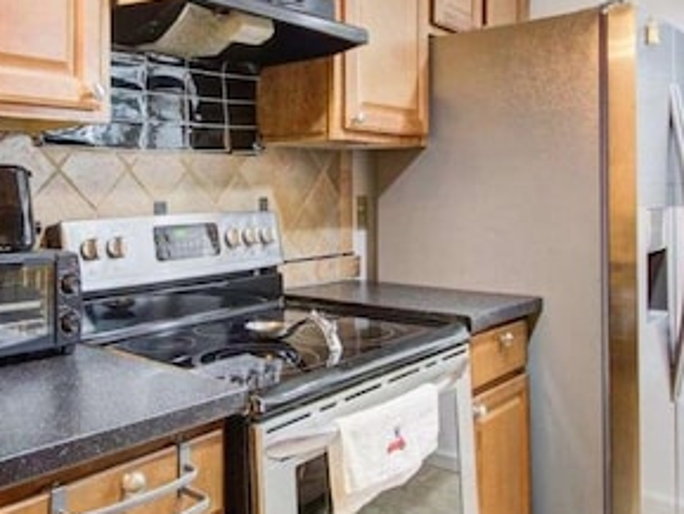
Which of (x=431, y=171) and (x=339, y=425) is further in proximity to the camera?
(x=431, y=171)

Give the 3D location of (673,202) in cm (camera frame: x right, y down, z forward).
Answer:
(97, -18, 236)

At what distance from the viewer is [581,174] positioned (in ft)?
7.10

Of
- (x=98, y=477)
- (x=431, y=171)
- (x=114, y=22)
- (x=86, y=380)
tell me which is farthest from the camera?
(x=431, y=171)

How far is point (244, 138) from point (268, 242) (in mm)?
335

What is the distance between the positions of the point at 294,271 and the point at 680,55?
1.41 metres

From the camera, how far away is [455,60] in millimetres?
2366

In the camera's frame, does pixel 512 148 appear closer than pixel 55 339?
No

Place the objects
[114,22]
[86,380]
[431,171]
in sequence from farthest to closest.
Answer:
[431,171] > [114,22] > [86,380]

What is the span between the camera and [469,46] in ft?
7.66

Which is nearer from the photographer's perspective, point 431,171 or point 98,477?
point 98,477

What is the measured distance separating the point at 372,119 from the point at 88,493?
149cm

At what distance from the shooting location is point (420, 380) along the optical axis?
167cm

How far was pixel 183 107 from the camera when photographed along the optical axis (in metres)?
1.91

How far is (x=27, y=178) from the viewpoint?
4.23ft

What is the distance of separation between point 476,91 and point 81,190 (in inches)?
52.4

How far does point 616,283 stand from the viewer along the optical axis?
7.07 ft

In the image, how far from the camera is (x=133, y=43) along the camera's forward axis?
1.67 m

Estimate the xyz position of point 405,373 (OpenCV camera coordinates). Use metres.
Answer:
(0.12, 0.25, 1.64)

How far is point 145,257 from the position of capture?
1754 millimetres

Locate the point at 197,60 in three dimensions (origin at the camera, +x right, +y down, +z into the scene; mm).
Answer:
(-423, -576, 1937)

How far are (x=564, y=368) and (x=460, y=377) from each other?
0.56 m

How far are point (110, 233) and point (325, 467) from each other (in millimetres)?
764
